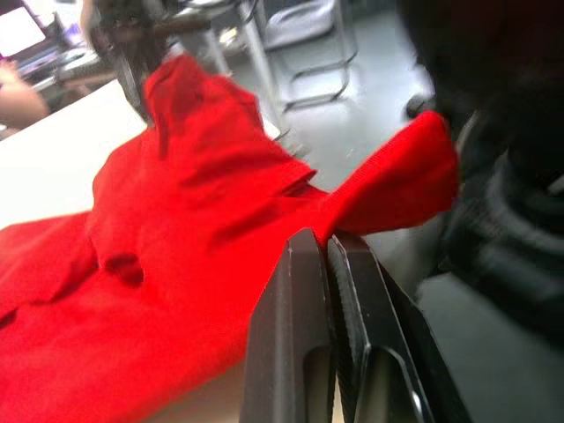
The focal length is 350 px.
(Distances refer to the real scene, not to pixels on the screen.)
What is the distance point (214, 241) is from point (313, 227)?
9.2 centimetres

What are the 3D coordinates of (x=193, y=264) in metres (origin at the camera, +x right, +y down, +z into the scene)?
(-0.042, 0.025, 0.162)

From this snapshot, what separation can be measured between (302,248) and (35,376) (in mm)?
158

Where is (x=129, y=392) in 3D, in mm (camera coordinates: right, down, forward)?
(-58, 69, 130)

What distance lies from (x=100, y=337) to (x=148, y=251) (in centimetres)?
4.5

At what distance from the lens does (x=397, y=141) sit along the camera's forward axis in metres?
0.098

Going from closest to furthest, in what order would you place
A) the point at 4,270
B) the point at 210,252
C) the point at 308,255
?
the point at 308,255
the point at 210,252
the point at 4,270

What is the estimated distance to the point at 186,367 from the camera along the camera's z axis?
127 mm

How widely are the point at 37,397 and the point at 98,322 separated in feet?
0.121

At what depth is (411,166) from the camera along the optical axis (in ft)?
0.304

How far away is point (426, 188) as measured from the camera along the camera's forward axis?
0.315 feet

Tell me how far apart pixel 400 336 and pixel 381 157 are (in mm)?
53

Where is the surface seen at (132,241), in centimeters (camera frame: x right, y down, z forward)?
(-9.1, 1.8, 20.9)

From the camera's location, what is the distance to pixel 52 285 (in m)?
0.218

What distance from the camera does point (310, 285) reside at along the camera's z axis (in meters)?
0.066

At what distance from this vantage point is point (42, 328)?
0.630ft

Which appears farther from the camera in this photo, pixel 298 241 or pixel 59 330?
pixel 59 330

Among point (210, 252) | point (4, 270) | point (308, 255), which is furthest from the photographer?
point (4, 270)

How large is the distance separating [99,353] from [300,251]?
0.127m

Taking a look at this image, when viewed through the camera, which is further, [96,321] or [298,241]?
[96,321]

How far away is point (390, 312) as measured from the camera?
6.3cm

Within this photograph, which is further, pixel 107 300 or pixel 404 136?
pixel 107 300

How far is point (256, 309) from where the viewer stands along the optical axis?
72mm
